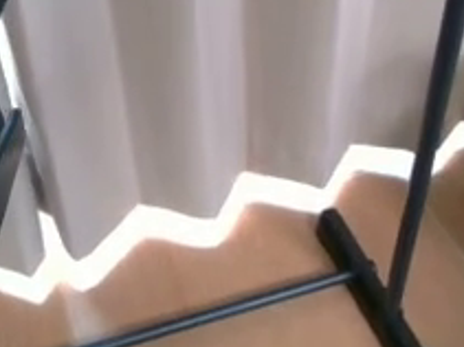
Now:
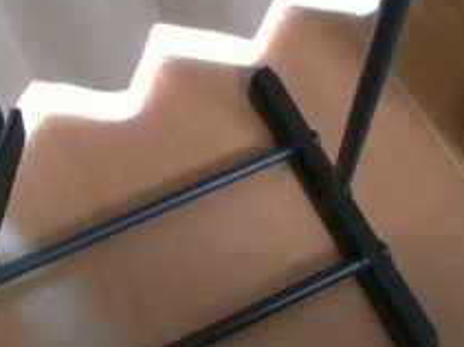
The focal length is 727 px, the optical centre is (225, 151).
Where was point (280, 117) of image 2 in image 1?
[342, 248]
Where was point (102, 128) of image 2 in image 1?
[191, 250]
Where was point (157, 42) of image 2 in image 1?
[243, 186]
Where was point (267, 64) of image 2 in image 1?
[333, 207]
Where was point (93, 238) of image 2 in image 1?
[175, 331]
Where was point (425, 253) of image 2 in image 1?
out of view
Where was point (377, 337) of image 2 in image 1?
out of view
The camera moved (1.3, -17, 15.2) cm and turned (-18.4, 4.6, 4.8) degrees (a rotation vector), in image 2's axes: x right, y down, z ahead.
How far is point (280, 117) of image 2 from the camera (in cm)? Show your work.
In image 1: (342, 248)
Lens distortion: small
Corrected for the turn = (342, 248) rotated by (18.4, -4.6, -4.8) degrees = (281, 5)
Disparity in y = 5 - 117 = -112 px
Pixels from centre = 5 - 151 = -146 px
Depth = (focal length · move down - pixels from centre · move ahead) / disparity = (727 · (-17) - (-146) · 15.2) / (-112) = (-12359 - (-2219.2)) / (-112) = -10139.8 / (-112) = 90.5 cm
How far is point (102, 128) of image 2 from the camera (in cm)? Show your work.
In image 1: (191, 250)
Lens distortion: small
Corrected for the turn = (191, 250) rotated by (18.4, -4.6, -4.8) degrees = (130, 19)
Disparity in y = 19 - 128 = -109 px
Pixels from centre = 19 - 151 = -132 px
Depth = (focal length · move down - pixels from centre · move ahead) / disparity = (727 · (-17) - (-132) · 15.2) / (-109) = (-12359 - (-2006.4)) / (-109) = -10352.6 / (-109) = 95.0 cm
